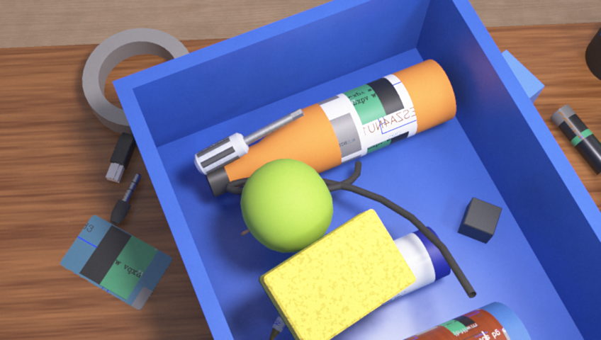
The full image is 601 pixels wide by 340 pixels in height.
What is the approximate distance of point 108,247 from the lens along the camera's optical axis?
66.8cm

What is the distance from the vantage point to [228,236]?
67.2cm

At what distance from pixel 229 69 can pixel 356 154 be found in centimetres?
13.6

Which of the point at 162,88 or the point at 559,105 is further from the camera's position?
the point at 559,105

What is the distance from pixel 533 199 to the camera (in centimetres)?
63.0

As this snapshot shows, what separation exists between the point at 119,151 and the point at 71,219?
0.246 feet

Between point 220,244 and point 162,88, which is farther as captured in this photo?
point 220,244

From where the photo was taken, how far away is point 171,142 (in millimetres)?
706

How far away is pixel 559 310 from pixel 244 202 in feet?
0.970

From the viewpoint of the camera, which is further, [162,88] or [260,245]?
[260,245]

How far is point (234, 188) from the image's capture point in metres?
0.636

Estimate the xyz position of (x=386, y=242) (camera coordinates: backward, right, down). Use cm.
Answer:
(-55.2, 6.4, 5.4)

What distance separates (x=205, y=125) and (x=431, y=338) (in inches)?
11.94

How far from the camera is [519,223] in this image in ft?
2.218

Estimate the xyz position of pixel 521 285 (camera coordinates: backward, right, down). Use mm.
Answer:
(-658, 195, 102)

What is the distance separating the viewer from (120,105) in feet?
2.371

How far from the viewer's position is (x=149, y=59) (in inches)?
29.24
